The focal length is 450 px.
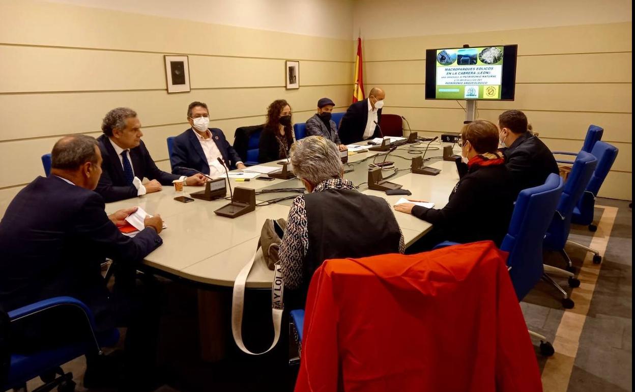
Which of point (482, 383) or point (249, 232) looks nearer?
point (482, 383)

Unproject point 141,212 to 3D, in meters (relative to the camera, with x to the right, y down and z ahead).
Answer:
(-0.84, 0.08, 2.13)

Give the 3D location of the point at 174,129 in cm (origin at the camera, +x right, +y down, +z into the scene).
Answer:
(-144, -67, 446)

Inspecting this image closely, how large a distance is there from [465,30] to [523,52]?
82 cm

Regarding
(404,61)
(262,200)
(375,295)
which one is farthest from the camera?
(404,61)

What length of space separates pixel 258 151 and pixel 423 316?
351cm

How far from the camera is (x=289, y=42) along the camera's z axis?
226 inches

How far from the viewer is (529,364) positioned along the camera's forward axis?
1.16 metres

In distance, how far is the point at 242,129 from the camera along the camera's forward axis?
437 centimetres

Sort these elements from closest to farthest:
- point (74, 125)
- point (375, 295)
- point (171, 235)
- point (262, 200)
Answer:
point (375, 295) < point (171, 235) < point (262, 200) < point (74, 125)

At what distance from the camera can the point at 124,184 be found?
2.86 metres

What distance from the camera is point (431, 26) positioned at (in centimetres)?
621

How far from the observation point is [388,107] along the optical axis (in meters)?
6.80

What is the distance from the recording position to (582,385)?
2111 mm

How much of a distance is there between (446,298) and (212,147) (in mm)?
2985

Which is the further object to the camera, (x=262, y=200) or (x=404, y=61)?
(x=404, y=61)

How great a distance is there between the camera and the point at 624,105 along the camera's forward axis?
5.15 m

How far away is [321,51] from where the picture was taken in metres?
6.37

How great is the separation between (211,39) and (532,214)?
12.8 ft

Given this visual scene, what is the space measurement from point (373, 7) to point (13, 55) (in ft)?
16.2

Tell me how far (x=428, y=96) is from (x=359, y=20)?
185cm

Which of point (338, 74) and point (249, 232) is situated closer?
point (249, 232)

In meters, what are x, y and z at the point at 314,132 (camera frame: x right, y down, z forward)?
(-0.03, -0.63, 4.43)
